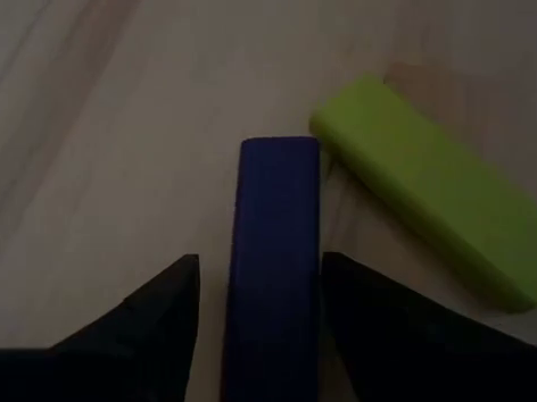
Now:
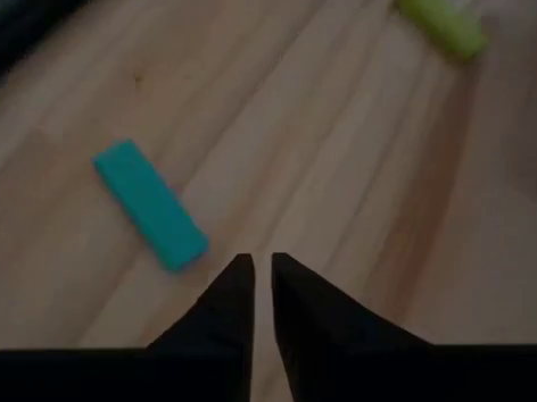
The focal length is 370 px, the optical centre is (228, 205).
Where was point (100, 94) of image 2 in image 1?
out of view
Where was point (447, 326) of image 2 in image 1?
[161, 52]
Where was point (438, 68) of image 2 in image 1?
out of view
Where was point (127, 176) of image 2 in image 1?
out of view
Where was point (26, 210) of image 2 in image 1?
out of view
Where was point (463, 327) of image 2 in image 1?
[185, 46]
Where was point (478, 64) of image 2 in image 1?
out of view
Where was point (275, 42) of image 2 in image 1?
out of view
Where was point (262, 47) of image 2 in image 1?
out of view
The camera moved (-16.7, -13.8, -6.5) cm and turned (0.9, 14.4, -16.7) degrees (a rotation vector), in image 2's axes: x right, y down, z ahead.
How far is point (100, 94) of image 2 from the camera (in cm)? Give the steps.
Match in image 1: out of view, so can't triangulate
Depth by eye ≈ 22.6 cm
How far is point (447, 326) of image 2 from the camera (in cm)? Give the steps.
Match in image 1: (161, 52)
Lens distortion: small
Corrected for the turn = (161, 52) rotated by (-0.9, -14.4, 16.7) degrees = (111, 22)
Shift in x = 111 - 447 = -336 px
Pixels from centre = 111 - 228 = -117 px
Depth = (focal length * move right - pixels from centre * move ahead) / shift = (370 * (-16.7) - (-117) * (-6.5)) / (-336) = (-6179 - 760.5) / (-336) = -6939.5 / (-336) = 20.7 cm
